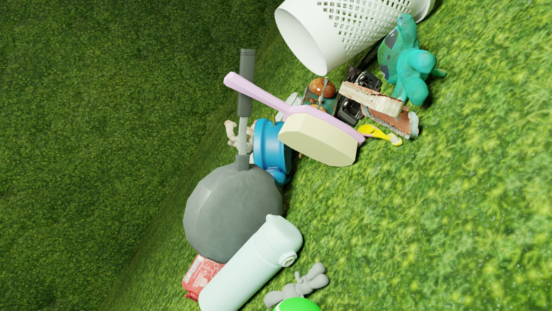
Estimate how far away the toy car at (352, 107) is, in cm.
67.0
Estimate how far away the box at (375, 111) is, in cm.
55.7
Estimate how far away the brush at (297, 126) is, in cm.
58.2
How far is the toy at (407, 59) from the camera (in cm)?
55.3
